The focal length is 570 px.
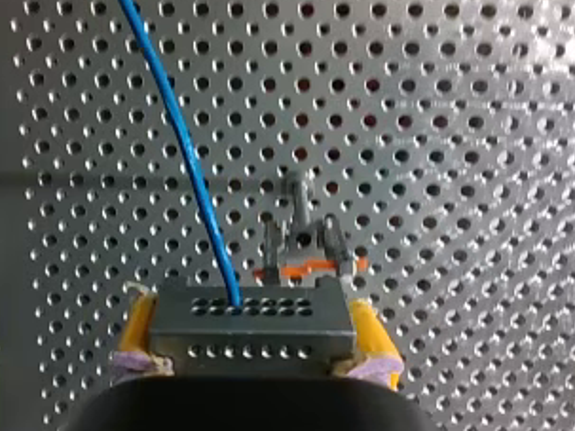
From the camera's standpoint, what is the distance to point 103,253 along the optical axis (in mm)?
363

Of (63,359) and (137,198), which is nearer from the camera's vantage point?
(137,198)

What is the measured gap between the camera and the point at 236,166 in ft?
1.149

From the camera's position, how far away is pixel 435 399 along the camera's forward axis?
1.260 ft

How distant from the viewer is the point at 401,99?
0.341 metres

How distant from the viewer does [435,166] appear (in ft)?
1.148

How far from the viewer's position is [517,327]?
37.3cm

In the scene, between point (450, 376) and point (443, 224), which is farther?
point (450, 376)

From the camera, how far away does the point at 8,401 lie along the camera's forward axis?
38.9 cm

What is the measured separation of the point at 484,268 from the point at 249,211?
150 millimetres

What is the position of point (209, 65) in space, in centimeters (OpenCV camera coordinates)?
(-4.6, -8.8, 33.6)

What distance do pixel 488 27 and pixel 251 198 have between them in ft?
0.545

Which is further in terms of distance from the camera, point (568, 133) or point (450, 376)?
point (450, 376)

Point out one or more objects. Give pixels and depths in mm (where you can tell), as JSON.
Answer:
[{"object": "thin post", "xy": [302, 206], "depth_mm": 286}, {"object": "grey connector", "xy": [249, 308]}]

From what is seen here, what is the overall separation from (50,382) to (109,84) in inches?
8.20

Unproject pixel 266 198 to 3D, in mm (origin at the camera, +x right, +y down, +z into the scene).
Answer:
(-13, -11, 355)

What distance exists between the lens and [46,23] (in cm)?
33.1

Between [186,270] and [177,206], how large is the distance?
4.3 cm
